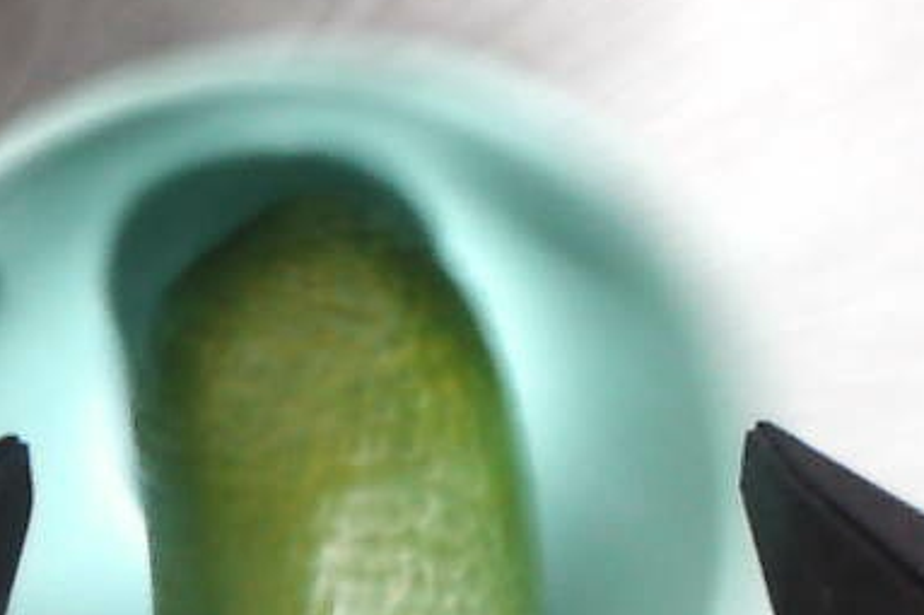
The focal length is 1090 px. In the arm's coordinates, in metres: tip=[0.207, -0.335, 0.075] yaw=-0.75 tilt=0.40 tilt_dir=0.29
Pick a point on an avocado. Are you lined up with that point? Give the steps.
Avocado: at (338, 498)
Where the gripper would land: (366, 419)
Error right in the picture ≈ -0.004 m
Error up in the picture ≈ -0.010 m
Picture right, in the arm's axes = (cos(yaw), sin(yaw)) = (cos(-0.75), sin(-0.75)) = (0.732, -0.682)
Picture up, in the arm's axes = (-sin(yaw), cos(yaw)) = (0.682, 0.732)
Move = error right * picture right + error up * picture up = -0.004 * (0.732, -0.682) + (-0.010) * (0.682, 0.732) = (-0.010, -0.005) m
Target = tip + move = (0.207, -0.335) + (-0.010, -0.005) = (0.197, -0.340) m
Length of the move = sqrt((-0.010)^2 + (-0.005)^2) = 0.011 m
Lined up (within 0.02 m)? 0.011 < 0.02, so yes
